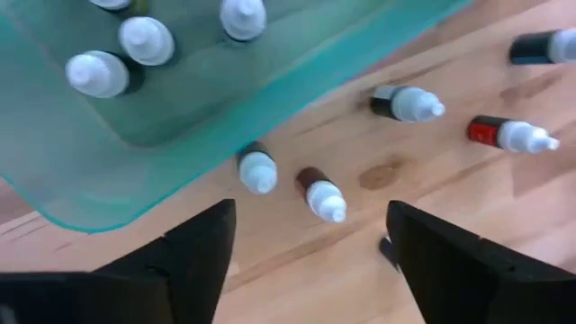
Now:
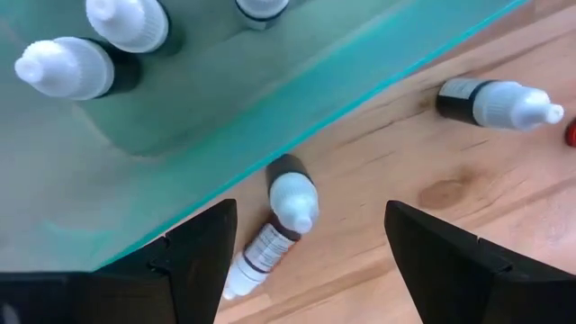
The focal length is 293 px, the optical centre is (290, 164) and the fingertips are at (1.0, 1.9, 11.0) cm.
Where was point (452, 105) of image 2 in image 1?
[380, 105]
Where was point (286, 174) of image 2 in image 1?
[253, 152]
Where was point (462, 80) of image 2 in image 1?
[387, 86]
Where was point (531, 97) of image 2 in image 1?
[425, 98]
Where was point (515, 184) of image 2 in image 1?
[433, 170]
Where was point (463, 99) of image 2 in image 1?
[385, 99]
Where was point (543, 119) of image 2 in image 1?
[431, 113]
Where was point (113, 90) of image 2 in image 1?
[123, 92]
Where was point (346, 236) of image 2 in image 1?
[302, 209]
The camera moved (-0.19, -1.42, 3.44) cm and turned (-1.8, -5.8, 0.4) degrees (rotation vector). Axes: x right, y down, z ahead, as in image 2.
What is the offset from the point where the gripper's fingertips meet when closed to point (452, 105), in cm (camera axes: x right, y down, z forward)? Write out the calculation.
In image 1: (380, 105)
Lens distortion: small
With the camera's turn undone = (380, 105) rotated by (1.8, 5.8, -0.4) degrees = (414, 92)
Shift in x = 414 - 452 = -38 px
Pixels from centre = 414 - 290 = 124 px
Depth = (focal length · move right - pixels from centre · move ahead) / shift = (293 · (-0.19) - 124 · 3.44) / (-38) = (-55.67 - 426.56) / (-38) = -482.23 / (-38) = 12.7 cm
Right of the camera = (x - centre x) · depth / focal length = (452 - 290) · 12.7 / 293 = 7.0 cm
Down from the camera = (y - centre y) · depth / focal length = (105 - 164) · 12.7 / 293 = -2.6 cm
Offset = (right, down, depth) - fingertips = (7.0, -2.6, 12.7) - (1.0, 1.9, 11.0) = (6.0, -4.5, 1.7) cm
Would the fingertips close on that exact spot? no
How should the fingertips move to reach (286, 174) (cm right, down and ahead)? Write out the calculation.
In image 1: (253, 152)
Lens distortion: small
With the camera's turn undone = (253, 152) rotated by (1.8, 5.8, -0.4) degrees = (283, 143)
Shift in y = 143 - 174 = -31 px
Pixels from centre = 143 - 164 = -21 px
Depth = (focal length · move down - pixels from centre · move ahead) / shift = (293 · (-1.42) - (-21) · 3.44) / (-31) = (-416.06 - (-72.24)) / (-31) = -343.82 / (-31) = 11.1 cm
Right of the camera = (x - centre x) · depth / focal length = (286 - 290) · 11.1 / 293 = -0.2 cm
Down from the camera = (y - centre y) · depth / focal length = (174 - 164) · 11.1 / 293 = 0.4 cm
Offset = (right, down, depth) - fingertips = (-0.2, 0.4, 11.1) - (1.0, 1.9, 11.0) = (-1.2, -1.5, 0.1) cm
Would the fingertips close on that exact spot? maybe
